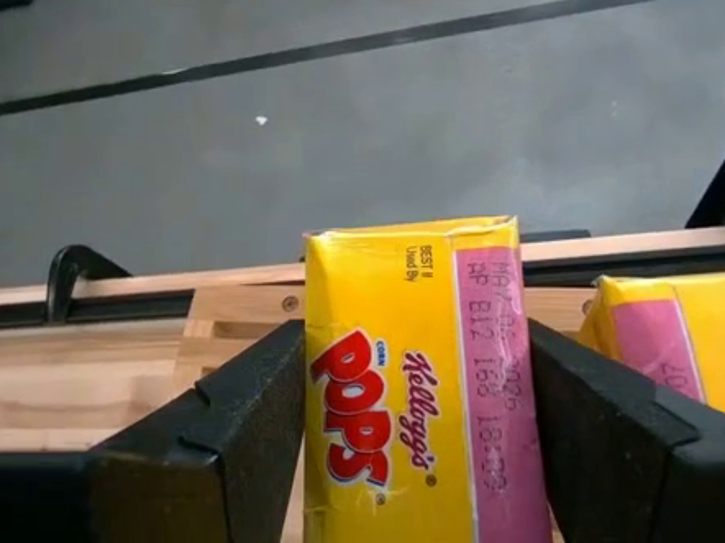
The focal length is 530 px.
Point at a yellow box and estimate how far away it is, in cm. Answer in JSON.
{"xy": [425, 471], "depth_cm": 8.6}
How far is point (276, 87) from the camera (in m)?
1.842
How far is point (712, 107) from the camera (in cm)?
139.7
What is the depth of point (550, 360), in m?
0.086
